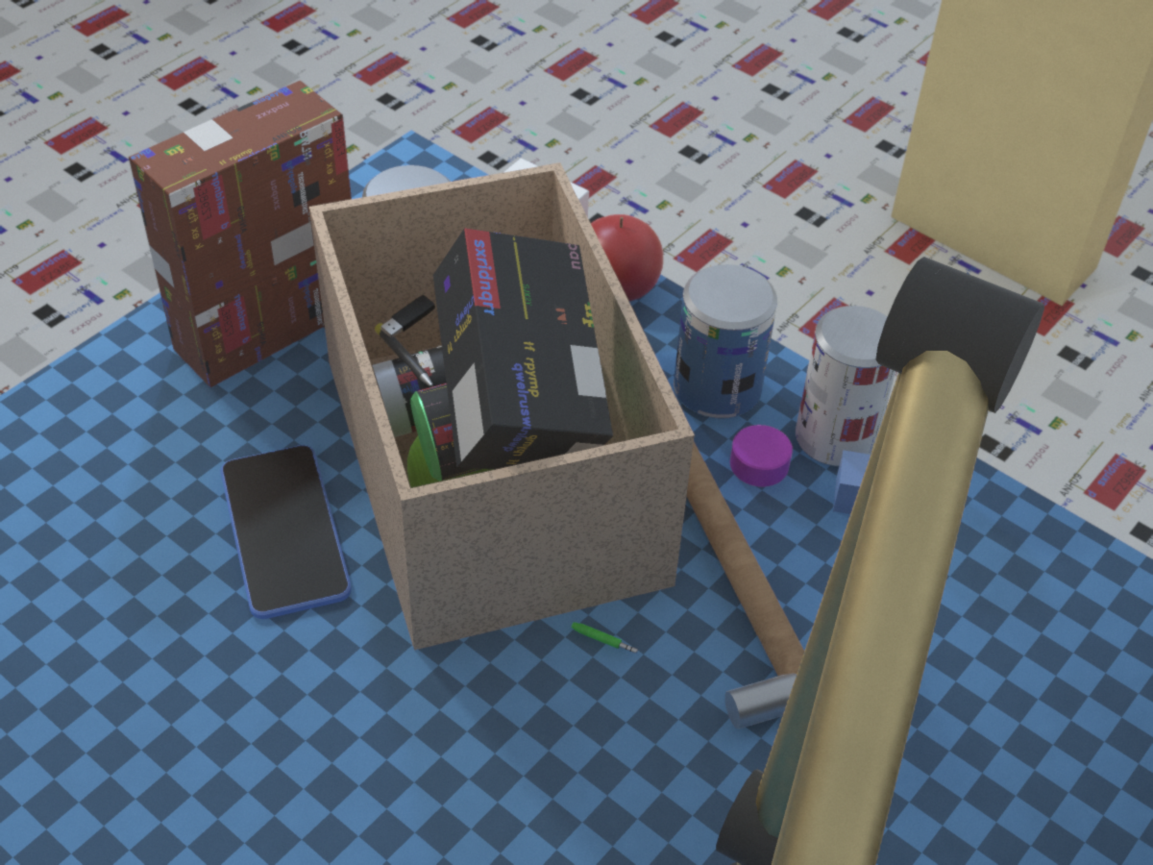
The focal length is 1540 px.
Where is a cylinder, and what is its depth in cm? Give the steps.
Position in the image: (760, 456)
Edges: (756, 486), (765, 426)
Apparent span = √((765 − 756)² + (486 − 426)²) = 61 px
Physical span ≈ 5.0 cm
Depth = focal length × physical span ÷ apparent span = 1540 × 5.0 ÷ 61 = 126.2 cm
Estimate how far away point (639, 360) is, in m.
1.090
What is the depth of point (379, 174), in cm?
141.3
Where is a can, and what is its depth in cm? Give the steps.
Position in the image: (844, 385)
Edges: (832, 465), (864, 307)
Apparent span = √((864 − 832)² + (465 − 307)²) = 161 px
Physical span ≈ 13.2 cm
Depth = focal length × physical span ÷ apparent span = 1540 × 13.2 ÷ 161 = 126.3 cm
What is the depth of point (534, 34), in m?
3.130
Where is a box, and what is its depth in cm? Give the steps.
Position in the image: (519, 351)
Edges: (507, 235), (535, 460)
Apparent span = √((535 − 507)² + (460 − 235)²) = 227 px
Physical span ≈ 16.1 cm
Depth = focal length × physical span ÷ apparent span = 1540 × 16.1 ÷ 227 = 109.2 cm
